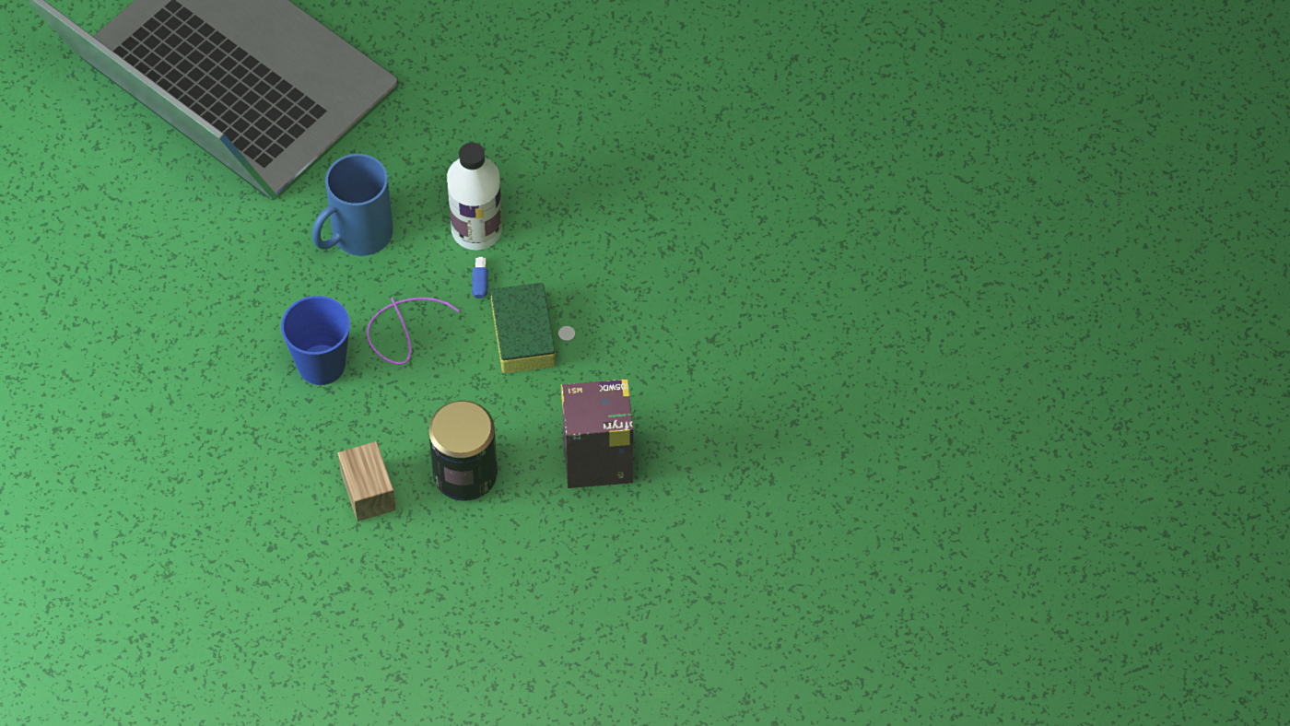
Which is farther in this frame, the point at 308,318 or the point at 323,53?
the point at 323,53

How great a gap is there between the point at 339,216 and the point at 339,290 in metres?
0.10

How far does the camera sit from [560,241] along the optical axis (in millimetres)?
3919

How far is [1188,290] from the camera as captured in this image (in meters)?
3.89

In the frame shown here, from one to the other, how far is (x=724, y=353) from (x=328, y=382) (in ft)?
1.53

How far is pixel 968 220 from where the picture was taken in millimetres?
3938

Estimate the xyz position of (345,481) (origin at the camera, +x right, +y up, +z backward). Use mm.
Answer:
(-340, -135, -3715)

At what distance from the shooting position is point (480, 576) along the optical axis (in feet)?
12.10

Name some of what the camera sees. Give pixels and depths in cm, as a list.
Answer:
- block [367, 481]: 369.3 cm

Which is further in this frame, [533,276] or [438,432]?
[533,276]

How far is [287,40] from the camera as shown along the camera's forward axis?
405.4cm

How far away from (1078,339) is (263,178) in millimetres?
998

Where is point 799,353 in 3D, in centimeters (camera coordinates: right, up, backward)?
(18.2, 1.1, -384.1)

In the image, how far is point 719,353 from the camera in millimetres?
3840

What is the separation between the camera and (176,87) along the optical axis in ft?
13.17

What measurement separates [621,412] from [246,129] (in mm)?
661

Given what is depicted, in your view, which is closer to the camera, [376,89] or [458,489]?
[458,489]

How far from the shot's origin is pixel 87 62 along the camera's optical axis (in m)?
4.04
